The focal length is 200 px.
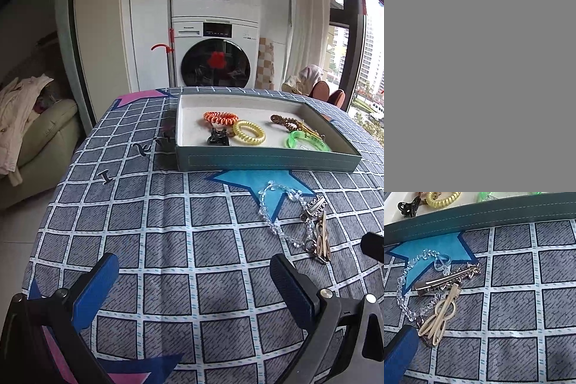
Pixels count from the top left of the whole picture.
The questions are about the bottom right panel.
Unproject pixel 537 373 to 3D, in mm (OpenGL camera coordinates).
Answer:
(38, -60, -124)

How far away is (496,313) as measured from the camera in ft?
0.51

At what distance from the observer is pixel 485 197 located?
0.728 ft

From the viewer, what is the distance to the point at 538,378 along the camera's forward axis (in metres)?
0.12

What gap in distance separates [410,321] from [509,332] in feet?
0.31

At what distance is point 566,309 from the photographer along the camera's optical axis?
14.0cm

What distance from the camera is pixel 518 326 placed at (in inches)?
5.77

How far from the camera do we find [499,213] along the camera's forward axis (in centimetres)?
18.7

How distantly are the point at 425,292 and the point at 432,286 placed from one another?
17mm

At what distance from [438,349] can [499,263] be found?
0.09 metres

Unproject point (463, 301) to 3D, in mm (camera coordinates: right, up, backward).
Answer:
(-15, -12, -173)

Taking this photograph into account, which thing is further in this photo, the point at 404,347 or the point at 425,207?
the point at 425,207

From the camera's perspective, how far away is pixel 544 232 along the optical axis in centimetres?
18.2

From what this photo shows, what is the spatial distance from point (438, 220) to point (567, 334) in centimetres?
16.9

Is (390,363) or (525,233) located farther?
(525,233)

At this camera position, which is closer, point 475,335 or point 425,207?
point 475,335

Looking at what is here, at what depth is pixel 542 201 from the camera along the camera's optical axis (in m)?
0.17
